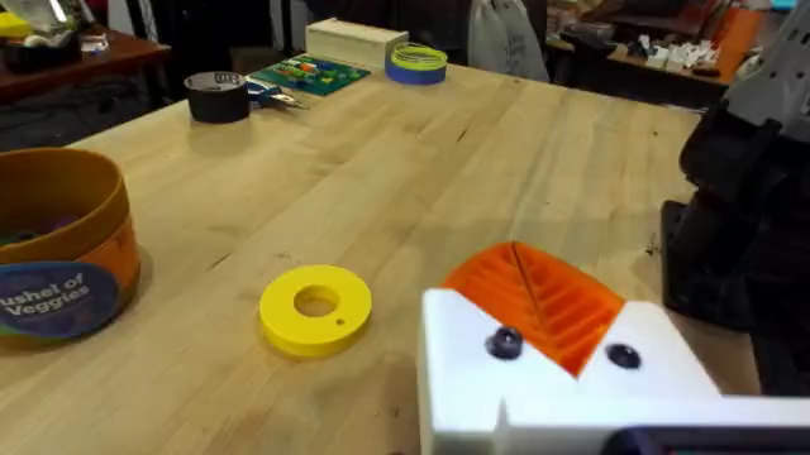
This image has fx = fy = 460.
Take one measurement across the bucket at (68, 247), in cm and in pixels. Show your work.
Physical size ≈ 15.2 cm
Edges: (69, 149), (69, 339)
Size in pixels = 339 - 149 = 190 px
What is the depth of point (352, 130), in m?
0.676
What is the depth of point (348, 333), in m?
0.346
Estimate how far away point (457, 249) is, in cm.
46.6
